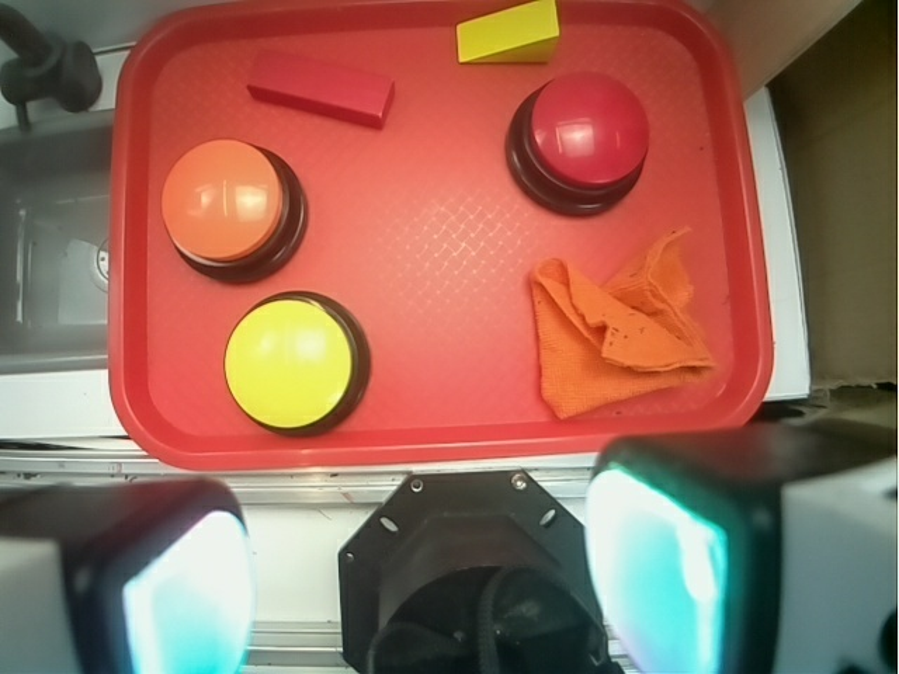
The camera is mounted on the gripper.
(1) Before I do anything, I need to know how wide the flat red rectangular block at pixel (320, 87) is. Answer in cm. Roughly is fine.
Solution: 3
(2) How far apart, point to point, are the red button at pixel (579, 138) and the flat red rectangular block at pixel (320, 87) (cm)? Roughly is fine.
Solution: 17
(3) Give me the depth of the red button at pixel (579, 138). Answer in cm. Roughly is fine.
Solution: 27
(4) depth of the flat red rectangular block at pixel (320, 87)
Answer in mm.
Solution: 297
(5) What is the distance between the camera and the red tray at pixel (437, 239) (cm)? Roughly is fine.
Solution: 30
